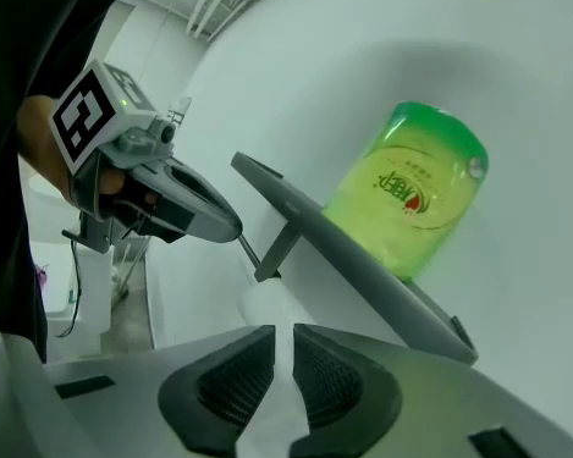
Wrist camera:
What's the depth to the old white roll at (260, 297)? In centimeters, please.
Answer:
around 14.4 centimeters
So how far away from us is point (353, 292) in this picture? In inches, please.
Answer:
around 7.3 inches
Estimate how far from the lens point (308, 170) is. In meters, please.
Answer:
around 0.263 meters
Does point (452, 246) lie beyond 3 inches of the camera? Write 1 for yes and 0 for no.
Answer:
1
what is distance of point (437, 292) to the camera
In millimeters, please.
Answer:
around 133 millimeters
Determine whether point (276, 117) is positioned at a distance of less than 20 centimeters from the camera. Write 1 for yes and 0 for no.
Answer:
0
